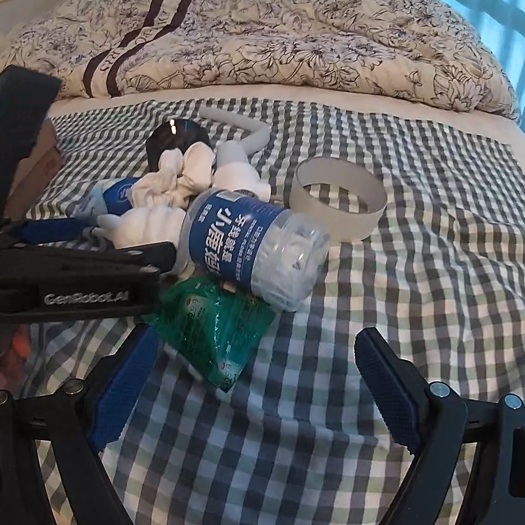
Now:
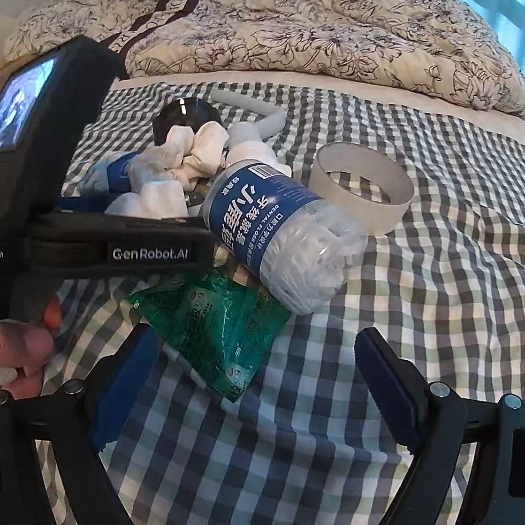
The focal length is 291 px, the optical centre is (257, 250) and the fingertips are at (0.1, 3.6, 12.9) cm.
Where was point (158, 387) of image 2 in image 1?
[161, 382]
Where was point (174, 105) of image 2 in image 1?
[164, 126]
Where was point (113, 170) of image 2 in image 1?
[110, 195]
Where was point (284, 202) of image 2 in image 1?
[259, 217]
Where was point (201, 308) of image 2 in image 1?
[195, 312]
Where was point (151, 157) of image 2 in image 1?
[150, 184]
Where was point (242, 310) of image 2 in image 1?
[231, 312]
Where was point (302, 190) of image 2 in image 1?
[272, 206]
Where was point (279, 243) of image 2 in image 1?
[264, 252]
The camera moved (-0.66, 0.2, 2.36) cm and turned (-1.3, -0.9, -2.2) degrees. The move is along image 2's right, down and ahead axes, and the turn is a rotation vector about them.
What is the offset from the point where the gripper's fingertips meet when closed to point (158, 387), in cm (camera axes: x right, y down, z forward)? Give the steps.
Match in image 1: (161, 382)
Lens distortion: too large to triangulate
Depth by eye ≈ 13.1 cm
Right of the camera ≈ -5.0 cm
Down from the camera ≈ 7.1 cm
From the fingertips = (right, down, depth) - fingertips = (-5.0, 7.1, 13.1) - (0.1, 3.6, 12.9) = (-5.1, 3.5, 0.2) cm
Would closing now pinch that exact spot? no
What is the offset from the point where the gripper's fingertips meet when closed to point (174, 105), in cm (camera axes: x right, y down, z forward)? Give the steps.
Match in image 1: (164, 126)
Lens distortion: too large to triangulate
Depth by eye ≈ 26.1 cm
Right of the camera ≈ -8.4 cm
Down from the camera ≈ -14.7 cm
From the fingertips = (right, down, depth) - fingertips = (-8.4, -14.7, 26.1) - (0.1, 3.6, 12.9) = (-8.5, -18.3, 13.2) cm
Would closing now pinch that exact spot? no
